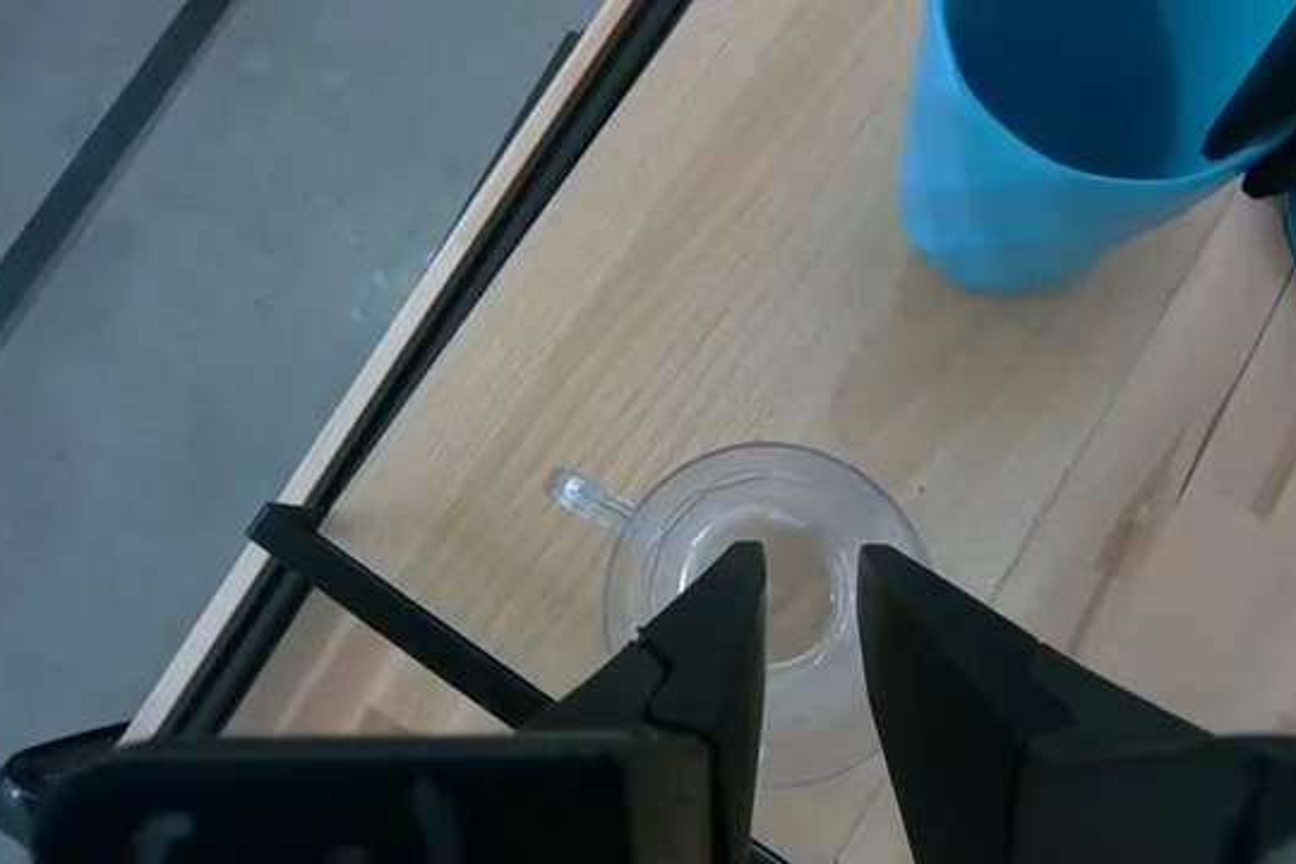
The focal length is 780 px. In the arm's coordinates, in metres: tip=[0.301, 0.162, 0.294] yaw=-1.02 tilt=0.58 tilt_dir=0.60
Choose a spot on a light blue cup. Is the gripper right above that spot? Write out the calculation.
Light blue cup: at (1074, 92)
Spot straight below the gripper: (790, 598)
Error right in the image ≈ 0.084 m
Error up in the image ≈ 0.143 m
Image right, in the arm's axes = (cos(yaw), sin(yaw)) = (cos(-1.02), sin(-1.02)) = (0.523, -0.852)
Image up, in the arm's axes = (-sin(yaw), cos(yaw)) = (0.852, 0.523)
Move = error right · image right + error up · image up = 0.084 · (0.523, -0.852) + 0.143 · (0.852, 0.523) = (0.166, 0.003) m
New position = tip + move = (0.301, 0.162) + (0.166, 0.003) = (0.467, 0.165) m
Distance to move = √(0.166² + 0.003²) = 0.166 m
Lined up (within 0.02 m)? 0.166 ≥ 0.02, so no
